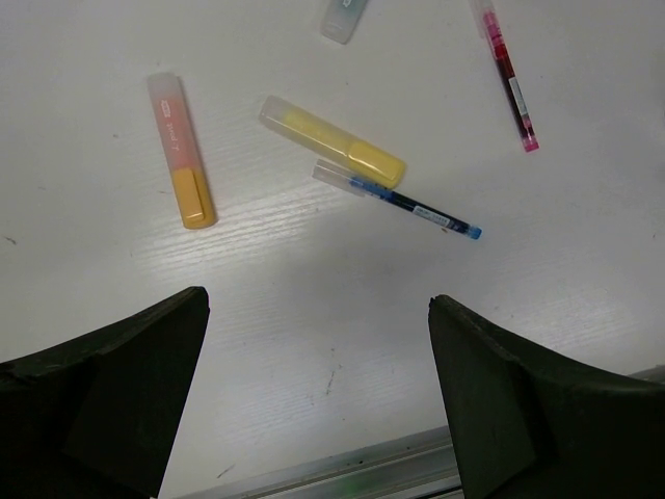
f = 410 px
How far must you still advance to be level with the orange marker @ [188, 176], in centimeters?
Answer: 15.5
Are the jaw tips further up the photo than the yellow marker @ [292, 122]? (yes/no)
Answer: no
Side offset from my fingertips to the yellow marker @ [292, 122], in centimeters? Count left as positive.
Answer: +2.6
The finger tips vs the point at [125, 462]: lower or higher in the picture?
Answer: higher
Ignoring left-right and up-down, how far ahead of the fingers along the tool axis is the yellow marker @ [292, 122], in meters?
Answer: 0.190
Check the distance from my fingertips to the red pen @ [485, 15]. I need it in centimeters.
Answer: 29.1
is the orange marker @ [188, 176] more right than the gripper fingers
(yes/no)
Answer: no
